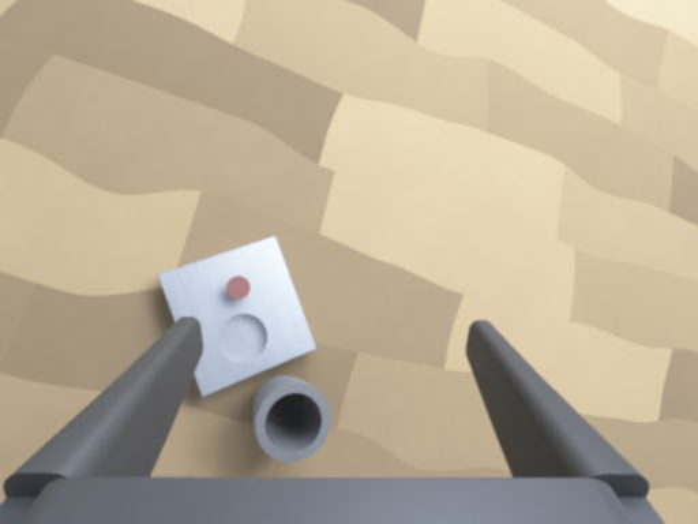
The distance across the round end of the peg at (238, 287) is 0.013 metres.
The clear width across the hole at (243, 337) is 0.027 metres.
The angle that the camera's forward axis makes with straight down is 18°.
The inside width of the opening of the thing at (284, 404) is 0.029 metres.
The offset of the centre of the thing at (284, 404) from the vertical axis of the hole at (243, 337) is 0.048 metres.
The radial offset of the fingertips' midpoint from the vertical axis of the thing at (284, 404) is 0.047 metres.
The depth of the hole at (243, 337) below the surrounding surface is 0.006 metres.
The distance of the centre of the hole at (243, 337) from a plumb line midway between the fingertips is 0.024 metres.
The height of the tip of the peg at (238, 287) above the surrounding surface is 0.009 metres.
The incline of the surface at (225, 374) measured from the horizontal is 0°.
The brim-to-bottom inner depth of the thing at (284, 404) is 0.042 metres.
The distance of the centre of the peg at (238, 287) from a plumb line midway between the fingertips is 0.035 metres.
